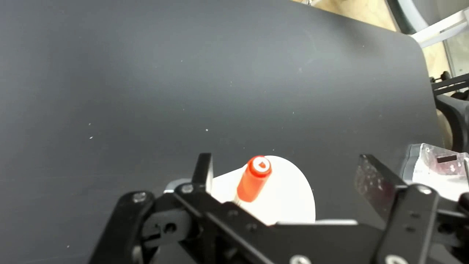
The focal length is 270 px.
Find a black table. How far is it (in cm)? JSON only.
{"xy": [183, 91], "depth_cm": 31.0}
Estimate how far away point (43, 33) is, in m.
0.249
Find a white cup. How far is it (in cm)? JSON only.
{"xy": [291, 194], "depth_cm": 22.8}
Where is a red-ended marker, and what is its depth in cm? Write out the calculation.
Position in the image: (252, 182)
Opposite edges: (243, 173), (265, 184)
Apparent span = sqrt((265 - 243)^2 + (184 - 173)^2) = 25 px
Real span ≈ 1.7 cm
Distance = focal length * real span / apparent span = 270 * 1.7 / 25 = 18.4 cm
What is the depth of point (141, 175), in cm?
27.0
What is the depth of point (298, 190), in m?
0.231
